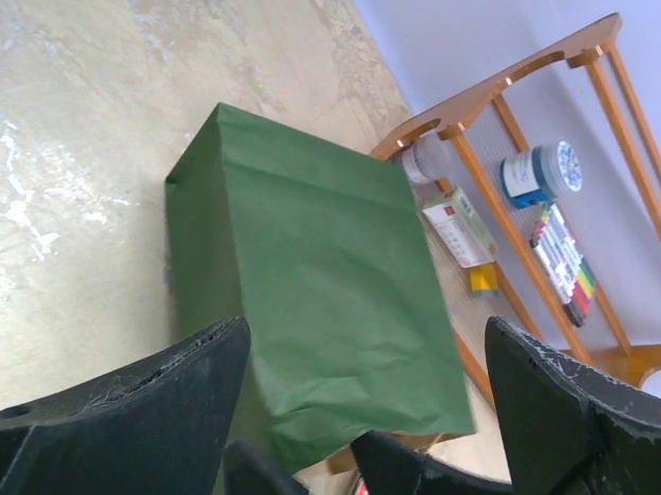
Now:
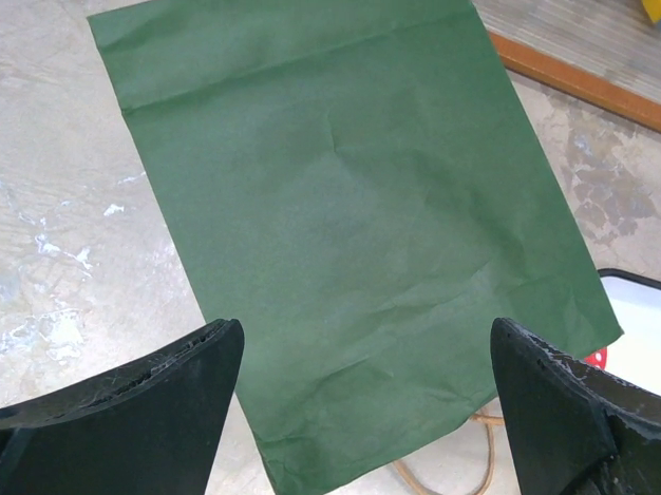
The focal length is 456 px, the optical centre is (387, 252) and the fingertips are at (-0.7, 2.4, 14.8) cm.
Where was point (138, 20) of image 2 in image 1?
[250, 121]
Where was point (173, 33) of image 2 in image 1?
[267, 137]
